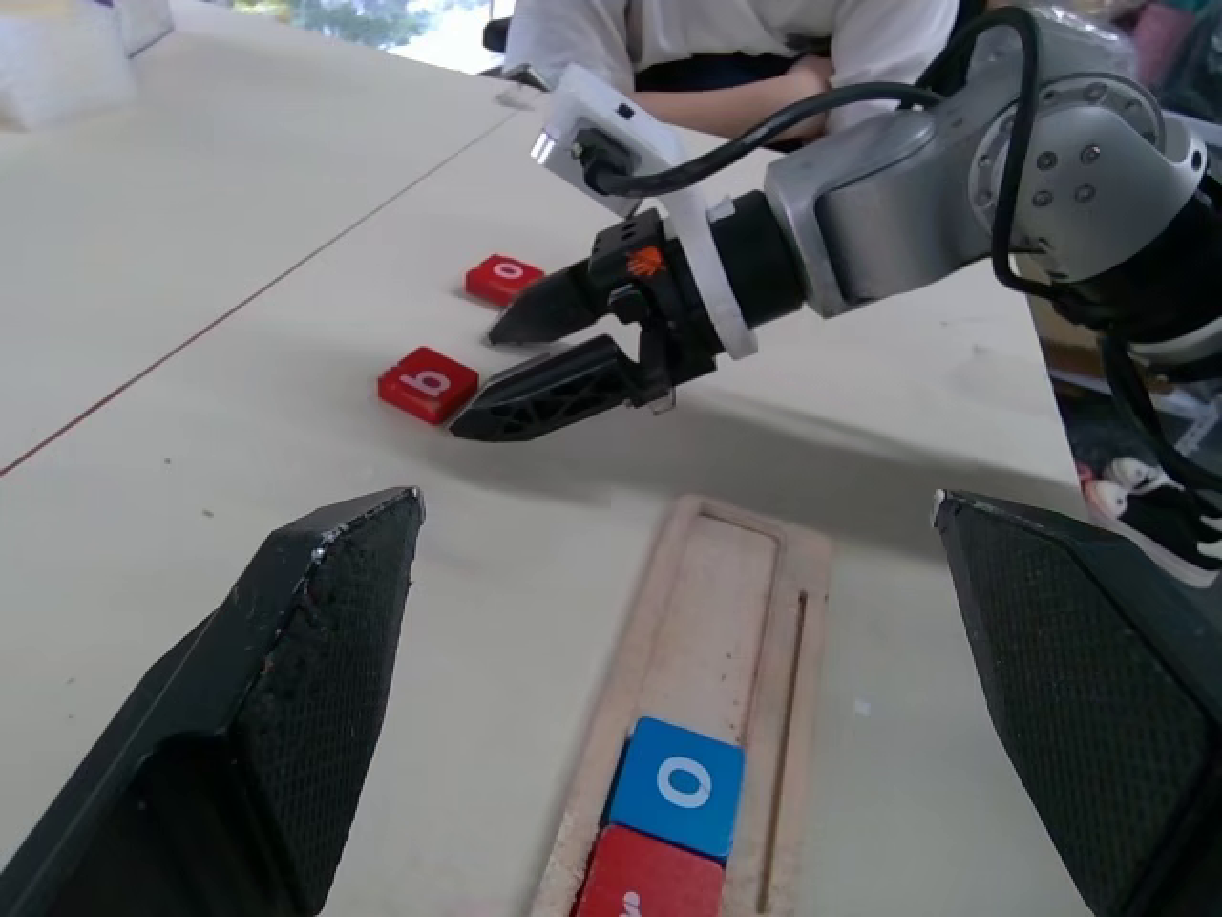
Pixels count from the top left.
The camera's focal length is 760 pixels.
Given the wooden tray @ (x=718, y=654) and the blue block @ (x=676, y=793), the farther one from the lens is the wooden tray.
